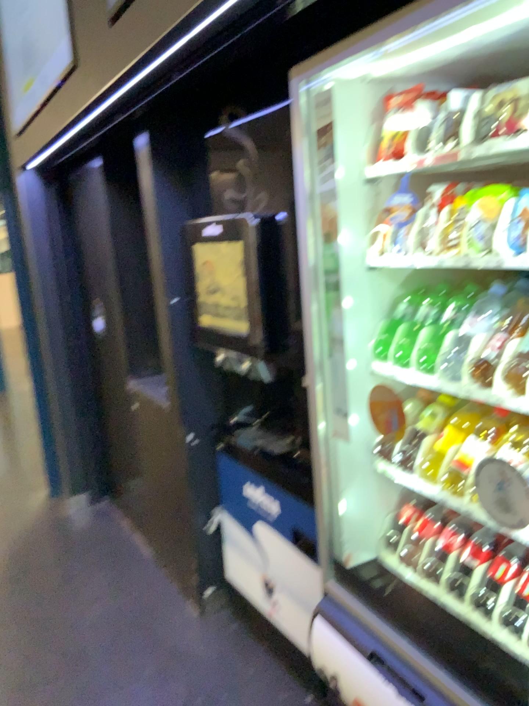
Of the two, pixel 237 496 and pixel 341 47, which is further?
pixel 237 496

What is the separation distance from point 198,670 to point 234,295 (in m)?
1.32

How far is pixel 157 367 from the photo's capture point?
2514 millimetres

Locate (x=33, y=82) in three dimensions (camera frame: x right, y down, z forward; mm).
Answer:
(-845, -962, 2174)

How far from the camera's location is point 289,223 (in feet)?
4.67

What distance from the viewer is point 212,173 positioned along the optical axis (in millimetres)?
1811

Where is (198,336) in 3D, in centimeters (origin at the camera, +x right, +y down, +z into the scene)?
(-21, -3, 190)

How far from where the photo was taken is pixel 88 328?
2.93 meters

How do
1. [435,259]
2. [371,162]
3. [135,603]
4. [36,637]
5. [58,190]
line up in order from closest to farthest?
[435,259], [371,162], [36,637], [135,603], [58,190]

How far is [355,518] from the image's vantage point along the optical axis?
5.35ft

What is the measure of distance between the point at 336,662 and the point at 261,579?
57cm

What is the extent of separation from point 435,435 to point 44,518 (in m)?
2.62

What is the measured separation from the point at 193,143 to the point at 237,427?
40.1 inches

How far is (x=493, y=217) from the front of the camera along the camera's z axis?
1204 millimetres

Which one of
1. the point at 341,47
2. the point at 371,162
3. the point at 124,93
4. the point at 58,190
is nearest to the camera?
the point at 341,47

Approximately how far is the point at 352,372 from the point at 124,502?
1741 mm

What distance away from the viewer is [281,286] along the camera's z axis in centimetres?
162

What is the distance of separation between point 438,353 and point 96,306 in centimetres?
184

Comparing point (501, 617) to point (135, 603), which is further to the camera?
point (135, 603)

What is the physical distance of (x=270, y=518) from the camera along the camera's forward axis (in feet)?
6.01

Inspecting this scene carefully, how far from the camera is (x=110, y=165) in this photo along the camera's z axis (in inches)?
100

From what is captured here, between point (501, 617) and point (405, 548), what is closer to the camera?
point (501, 617)

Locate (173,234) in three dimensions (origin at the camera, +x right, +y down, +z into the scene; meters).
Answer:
(-0.31, -0.39, 2.06)
